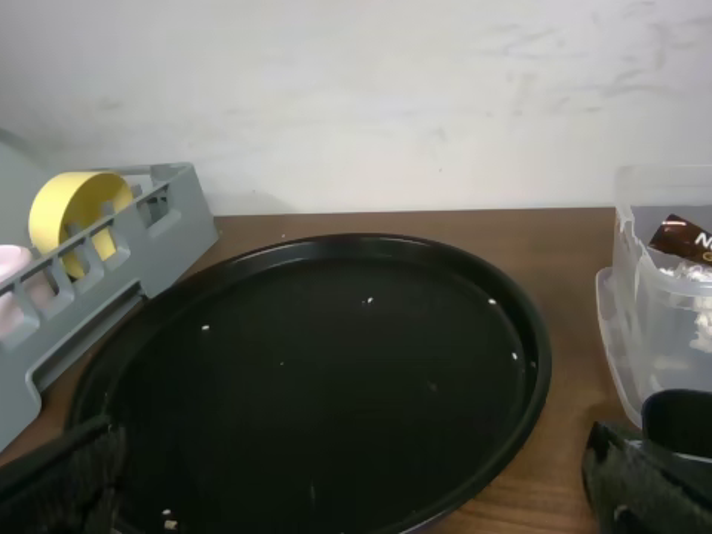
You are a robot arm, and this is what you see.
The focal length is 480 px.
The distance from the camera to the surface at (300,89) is 0.59 m.
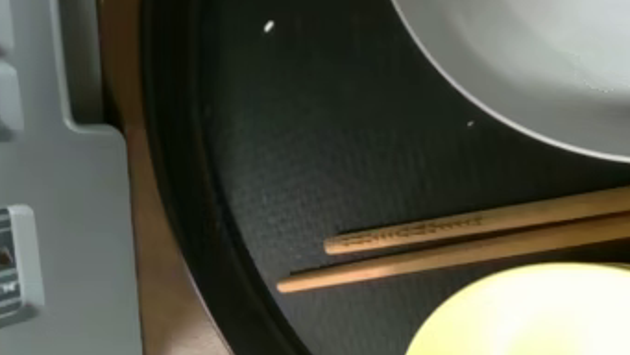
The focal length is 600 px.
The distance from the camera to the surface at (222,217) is 0.30 m.
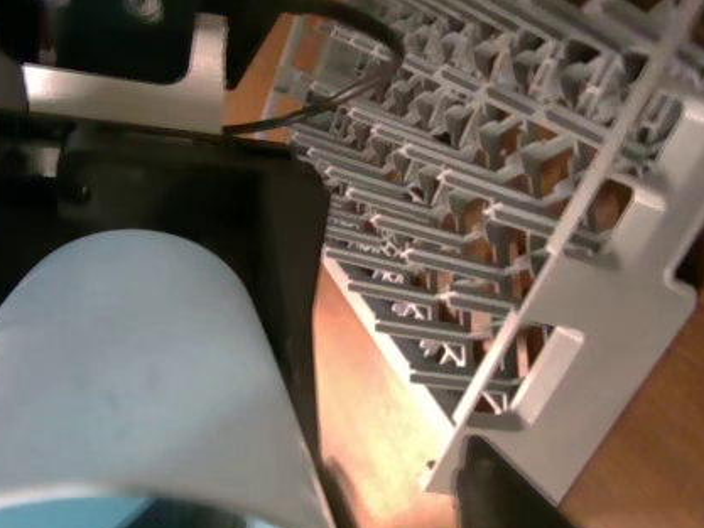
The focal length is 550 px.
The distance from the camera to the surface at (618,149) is 0.22 m.
